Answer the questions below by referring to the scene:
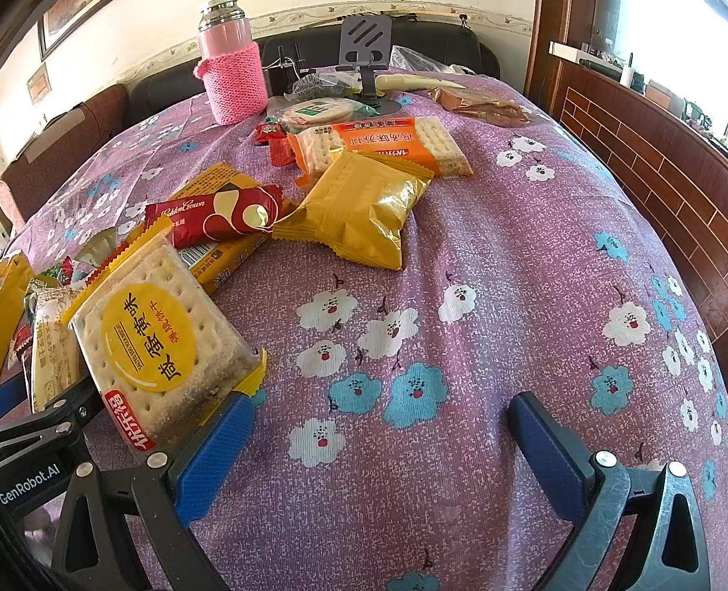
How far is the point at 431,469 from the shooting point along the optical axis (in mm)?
90

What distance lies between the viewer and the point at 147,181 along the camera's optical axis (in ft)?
0.81

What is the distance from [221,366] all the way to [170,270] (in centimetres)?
5.0

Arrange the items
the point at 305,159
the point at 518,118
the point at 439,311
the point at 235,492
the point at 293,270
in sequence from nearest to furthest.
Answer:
the point at 235,492
the point at 439,311
the point at 293,270
the point at 305,159
the point at 518,118

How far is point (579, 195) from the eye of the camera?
15.3cm

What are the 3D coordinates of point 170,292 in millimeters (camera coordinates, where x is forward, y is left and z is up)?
(107, 79, 2)

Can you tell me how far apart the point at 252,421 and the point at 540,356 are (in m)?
0.12

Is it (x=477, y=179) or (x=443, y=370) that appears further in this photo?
(x=477, y=179)

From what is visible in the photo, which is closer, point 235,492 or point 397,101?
point 235,492

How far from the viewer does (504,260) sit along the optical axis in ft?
0.46

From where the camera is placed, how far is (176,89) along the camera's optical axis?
104.3cm

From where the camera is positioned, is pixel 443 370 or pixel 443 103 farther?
pixel 443 103

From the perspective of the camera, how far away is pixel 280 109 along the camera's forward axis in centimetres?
31.7

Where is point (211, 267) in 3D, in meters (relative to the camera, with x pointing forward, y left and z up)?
(0.141, 0.077, 0.015)

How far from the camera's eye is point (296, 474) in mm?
94

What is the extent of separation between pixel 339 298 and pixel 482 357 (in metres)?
0.07

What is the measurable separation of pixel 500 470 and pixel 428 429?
3.1 centimetres

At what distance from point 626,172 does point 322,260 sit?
0.91 metres

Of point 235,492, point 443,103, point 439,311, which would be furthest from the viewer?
point 443,103

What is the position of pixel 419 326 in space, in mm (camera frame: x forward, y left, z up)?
(125, -23, -13)

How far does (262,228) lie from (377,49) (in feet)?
0.91

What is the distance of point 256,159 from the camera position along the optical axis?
236 millimetres

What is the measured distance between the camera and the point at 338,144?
0.632 ft
